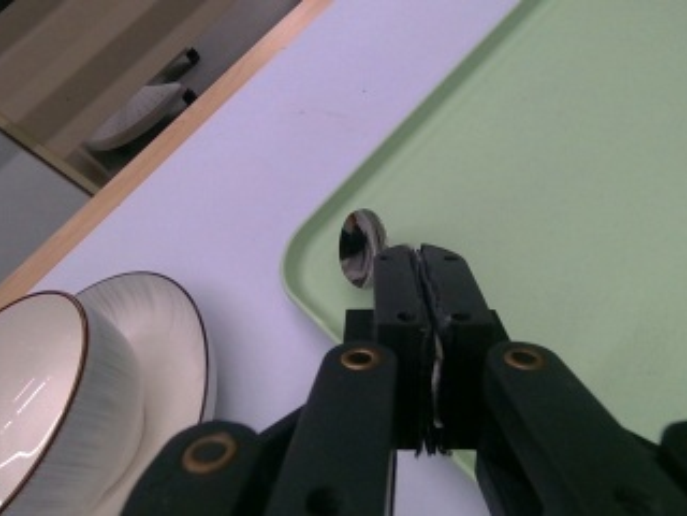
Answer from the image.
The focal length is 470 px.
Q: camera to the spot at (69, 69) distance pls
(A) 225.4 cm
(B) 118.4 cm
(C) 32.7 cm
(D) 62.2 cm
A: (B)
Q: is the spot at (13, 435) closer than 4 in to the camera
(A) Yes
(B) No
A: (B)
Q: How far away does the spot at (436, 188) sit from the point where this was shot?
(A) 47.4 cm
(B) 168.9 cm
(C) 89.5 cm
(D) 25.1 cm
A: (D)
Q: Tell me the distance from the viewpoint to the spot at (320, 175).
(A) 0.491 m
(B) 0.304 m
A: (B)
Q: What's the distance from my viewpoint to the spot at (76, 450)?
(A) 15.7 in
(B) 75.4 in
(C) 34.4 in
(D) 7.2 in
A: (D)
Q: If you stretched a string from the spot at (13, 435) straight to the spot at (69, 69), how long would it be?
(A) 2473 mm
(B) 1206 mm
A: (B)
